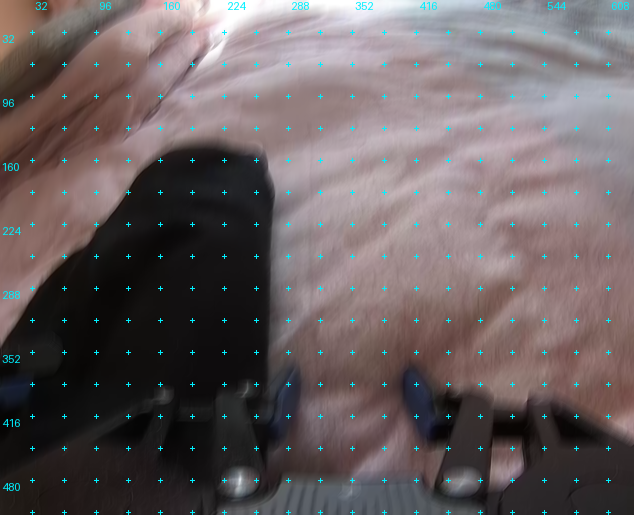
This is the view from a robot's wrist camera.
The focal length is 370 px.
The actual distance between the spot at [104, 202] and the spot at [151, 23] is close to 457 millimeters.
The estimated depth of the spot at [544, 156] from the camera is 198 millimeters.
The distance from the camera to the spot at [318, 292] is 195 millimeters.
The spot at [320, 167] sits 282 millimeters from the camera.
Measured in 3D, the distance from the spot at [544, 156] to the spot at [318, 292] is 163 millimeters.
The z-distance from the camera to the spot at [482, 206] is 197 millimeters.
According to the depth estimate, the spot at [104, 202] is 392 millimeters from the camera.
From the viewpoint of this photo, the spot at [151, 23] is 590 millimeters away.
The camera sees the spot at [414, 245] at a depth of 196 millimeters.
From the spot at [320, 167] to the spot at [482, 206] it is 130 millimeters.
